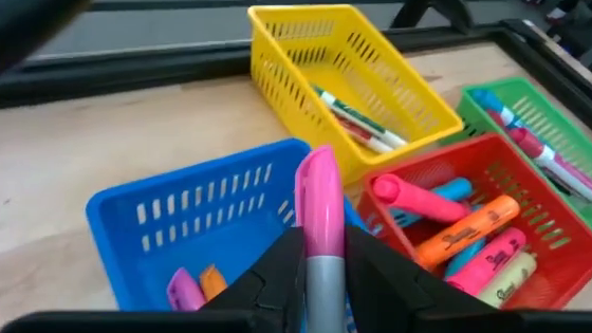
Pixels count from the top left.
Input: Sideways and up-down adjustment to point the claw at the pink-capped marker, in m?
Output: 0.003 meters left and 0.007 meters up.
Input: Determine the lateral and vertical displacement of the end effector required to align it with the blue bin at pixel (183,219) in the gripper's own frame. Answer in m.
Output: The gripper should go 0.069 meters left and 0.023 meters down.
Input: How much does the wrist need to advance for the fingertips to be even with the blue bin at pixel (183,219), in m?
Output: I'd say 0.065 meters.
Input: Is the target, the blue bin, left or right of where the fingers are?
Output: Left for the blue bin.
